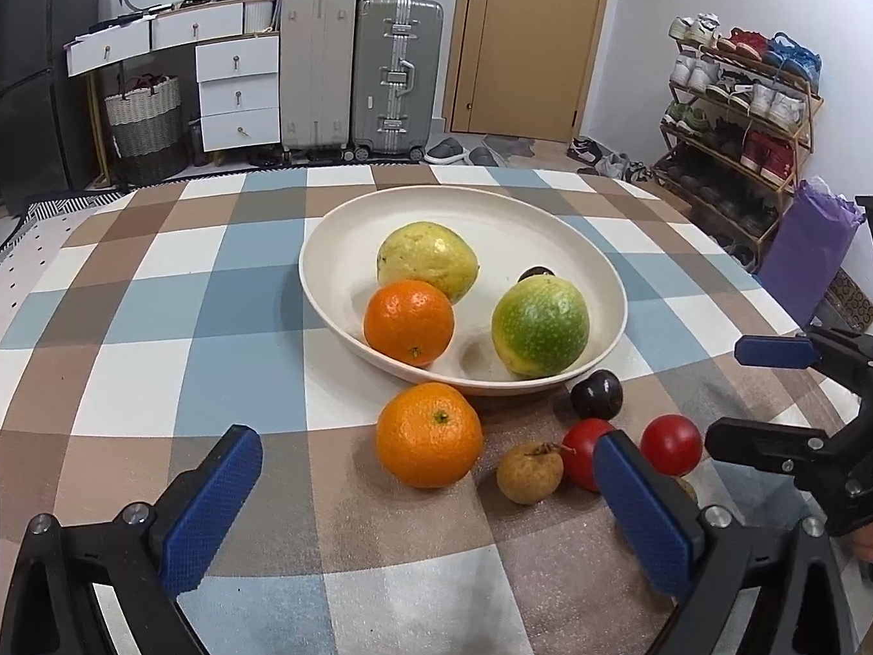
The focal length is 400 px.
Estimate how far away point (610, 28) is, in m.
1.745
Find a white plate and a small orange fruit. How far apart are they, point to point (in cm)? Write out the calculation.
White plate: pixel (514, 237), depth ≈ 29.9 cm
Small orange fruit: pixel (428, 429), depth ≈ 13.5 cm
Offset in the image plane ≈ 12.0 cm
Depth offset = 29.9 − 13.5 = 16.4 cm
Distance = √(offset in the image plane² + depth offset²) = √(12.0² + 16.4²) = 20.3 cm
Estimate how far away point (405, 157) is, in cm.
164.1
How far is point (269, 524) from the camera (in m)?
0.129
